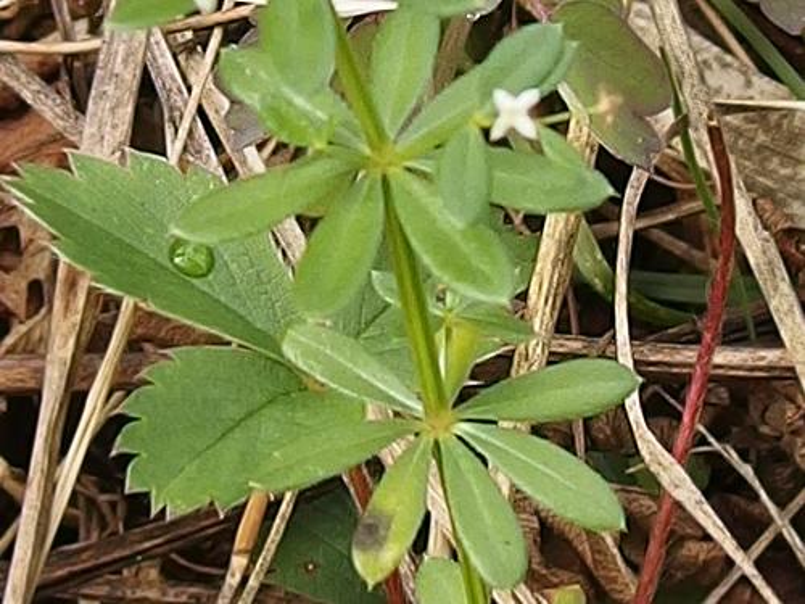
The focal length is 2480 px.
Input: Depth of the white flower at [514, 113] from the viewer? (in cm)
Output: 19.9
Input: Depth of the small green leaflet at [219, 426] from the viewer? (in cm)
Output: 26.4
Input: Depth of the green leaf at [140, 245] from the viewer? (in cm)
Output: 26.6
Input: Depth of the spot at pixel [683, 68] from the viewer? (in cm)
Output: 29.5
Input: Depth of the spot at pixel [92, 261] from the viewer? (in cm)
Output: 25.9
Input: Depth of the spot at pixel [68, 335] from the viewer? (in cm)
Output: 29.3
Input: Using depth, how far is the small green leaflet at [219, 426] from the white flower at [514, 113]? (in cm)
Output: 7.7
